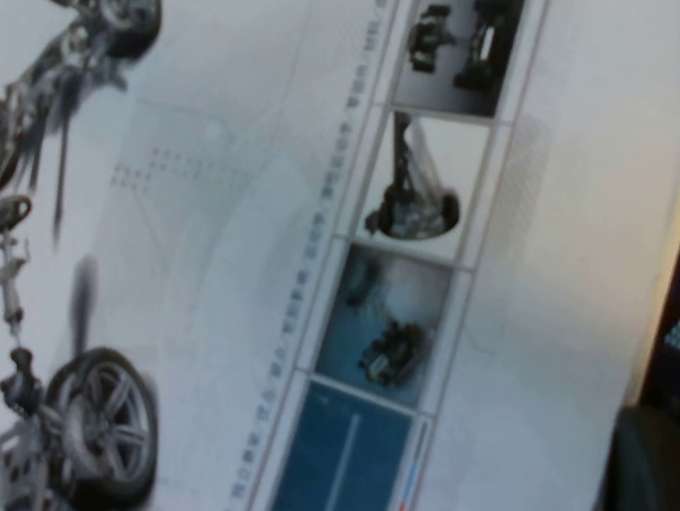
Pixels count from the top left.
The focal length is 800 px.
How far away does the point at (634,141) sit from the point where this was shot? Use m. About 0.134 m
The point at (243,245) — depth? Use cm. About 17.1 cm
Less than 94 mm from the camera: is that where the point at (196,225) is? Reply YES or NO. NO
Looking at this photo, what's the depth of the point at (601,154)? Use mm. About 137 mm
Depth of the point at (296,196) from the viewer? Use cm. About 16.6 cm
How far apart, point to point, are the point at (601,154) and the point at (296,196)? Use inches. About 2.4 in
